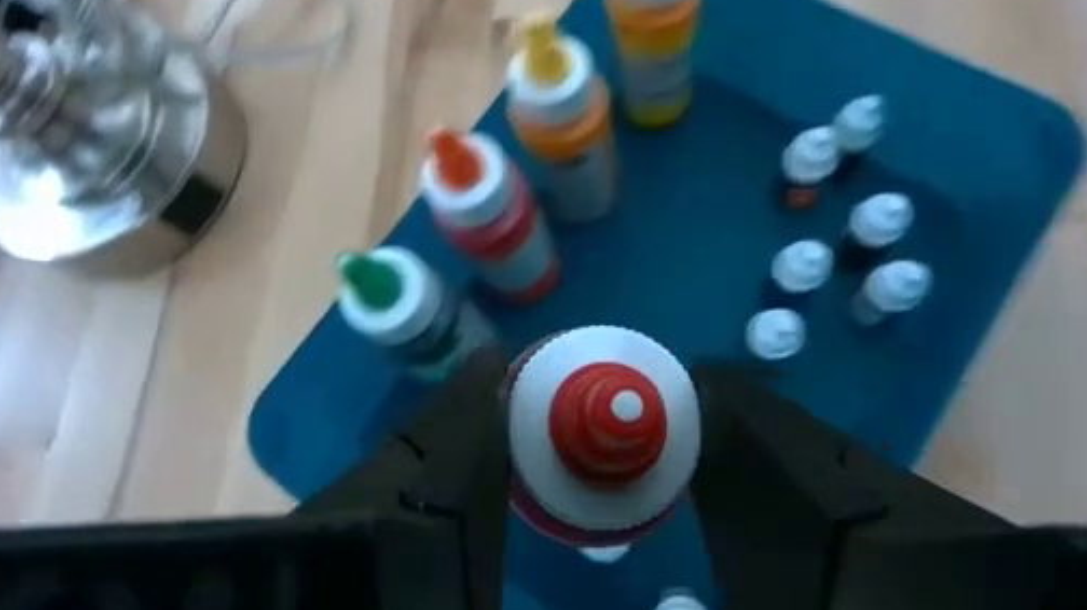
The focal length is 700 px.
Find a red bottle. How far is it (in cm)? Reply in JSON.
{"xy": [600, 445], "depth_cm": 8.6}
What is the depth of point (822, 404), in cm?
27.6
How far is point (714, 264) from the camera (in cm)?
30.1
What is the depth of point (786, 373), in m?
0.282
